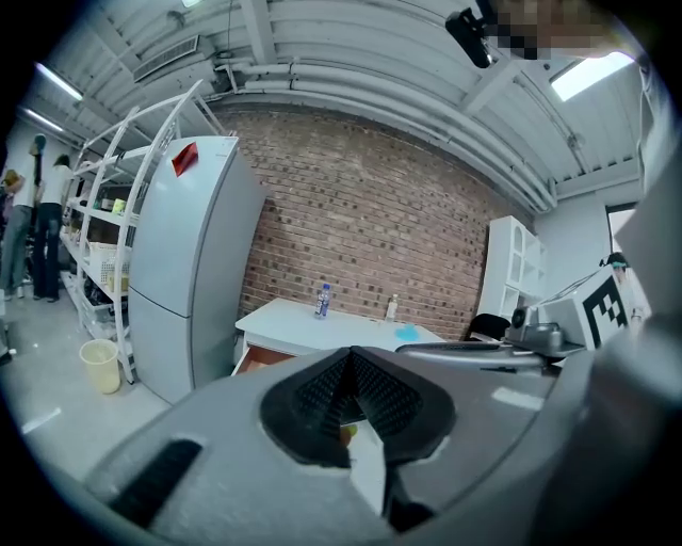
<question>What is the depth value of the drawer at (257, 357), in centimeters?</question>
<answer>About 65.1 cm.</answer>
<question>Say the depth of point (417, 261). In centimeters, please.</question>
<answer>About 127.0 cm.</answer>
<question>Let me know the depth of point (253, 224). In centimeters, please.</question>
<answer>Somewhere near 100.0 cm.</answer>
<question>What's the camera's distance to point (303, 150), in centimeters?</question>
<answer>Point (303, 150) sits about 114.6 cm away.</answer>
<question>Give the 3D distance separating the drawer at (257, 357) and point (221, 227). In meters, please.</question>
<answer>Best guess: 0.656 m.</answer>
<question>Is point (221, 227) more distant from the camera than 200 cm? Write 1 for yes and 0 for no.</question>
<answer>0</answer>
